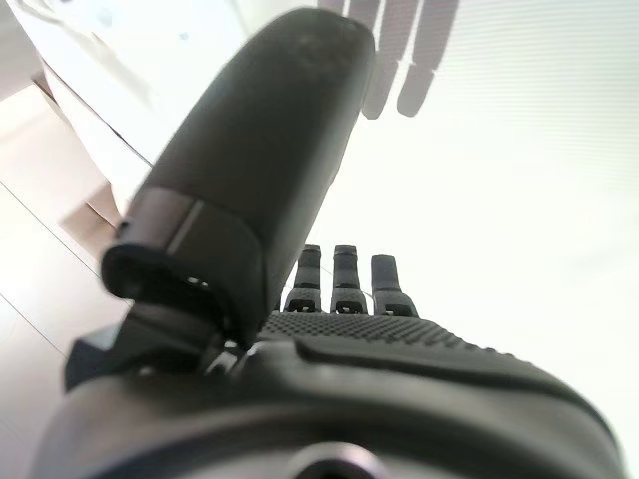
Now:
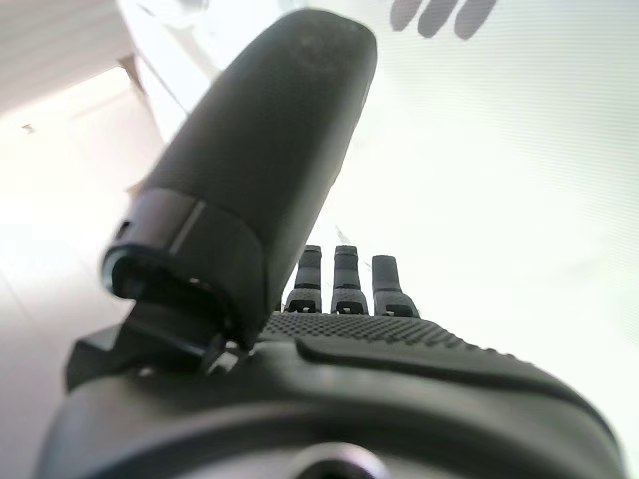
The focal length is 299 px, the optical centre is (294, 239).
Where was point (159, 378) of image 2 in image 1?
on the gripper
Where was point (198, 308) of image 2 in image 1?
on the gripper
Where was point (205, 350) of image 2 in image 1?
on the gripper
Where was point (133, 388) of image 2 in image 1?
on the gripper
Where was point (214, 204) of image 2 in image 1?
on the gripper
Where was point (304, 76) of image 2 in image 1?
on the gripper
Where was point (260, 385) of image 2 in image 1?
on the gripper
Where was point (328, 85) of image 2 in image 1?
on the gripper
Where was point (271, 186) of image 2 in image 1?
on the gripper
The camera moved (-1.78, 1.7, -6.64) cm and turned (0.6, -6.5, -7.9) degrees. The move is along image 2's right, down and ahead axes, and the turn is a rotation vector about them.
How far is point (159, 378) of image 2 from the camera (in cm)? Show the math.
Same point in image 1: it moves with the camera, so can't triangulate
Depth by eye ≈ 5.2 cm
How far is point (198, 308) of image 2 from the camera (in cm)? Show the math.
Same point in image 1: it moves with the camera, so can't triangulate
Depth by eye ≈ 5.4 cm
